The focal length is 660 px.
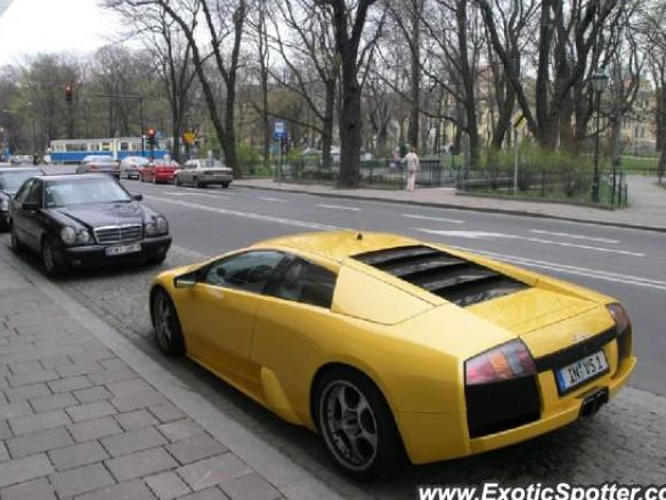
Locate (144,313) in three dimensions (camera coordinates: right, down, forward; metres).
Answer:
(-2.15, 0.72, 7.53)

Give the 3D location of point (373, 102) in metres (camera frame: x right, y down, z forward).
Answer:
(4.70, -17.16, 76.43)

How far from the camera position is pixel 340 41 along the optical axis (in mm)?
29528

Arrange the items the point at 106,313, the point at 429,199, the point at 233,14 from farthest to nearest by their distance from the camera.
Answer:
1. the point at 233,14
2. the point at 429,199
3. the point at 106,313

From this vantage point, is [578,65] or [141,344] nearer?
[141,344]

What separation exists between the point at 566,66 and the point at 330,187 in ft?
42.7

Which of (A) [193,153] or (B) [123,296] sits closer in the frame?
(B) [123,296]

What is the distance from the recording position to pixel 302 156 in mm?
39805

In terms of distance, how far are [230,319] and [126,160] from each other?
1827 inches

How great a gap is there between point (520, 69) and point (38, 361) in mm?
44069

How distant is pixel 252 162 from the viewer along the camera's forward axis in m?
45.6

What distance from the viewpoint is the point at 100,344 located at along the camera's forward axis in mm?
6270

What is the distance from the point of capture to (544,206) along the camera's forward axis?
69.1ft

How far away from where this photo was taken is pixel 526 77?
52.9 m

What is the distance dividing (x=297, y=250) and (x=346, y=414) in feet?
4.14

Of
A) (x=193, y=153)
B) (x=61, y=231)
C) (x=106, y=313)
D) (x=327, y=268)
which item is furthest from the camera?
(x=193, y=153)

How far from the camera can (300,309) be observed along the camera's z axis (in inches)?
157

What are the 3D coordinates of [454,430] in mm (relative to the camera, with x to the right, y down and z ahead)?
(586, 872, 3178)

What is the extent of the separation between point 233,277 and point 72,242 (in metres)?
5.48

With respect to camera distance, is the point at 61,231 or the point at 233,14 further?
the point at 233,14

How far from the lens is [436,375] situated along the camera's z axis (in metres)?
3.19

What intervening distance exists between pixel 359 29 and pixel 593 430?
26.9 meters

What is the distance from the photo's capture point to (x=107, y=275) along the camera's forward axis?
9.98 m
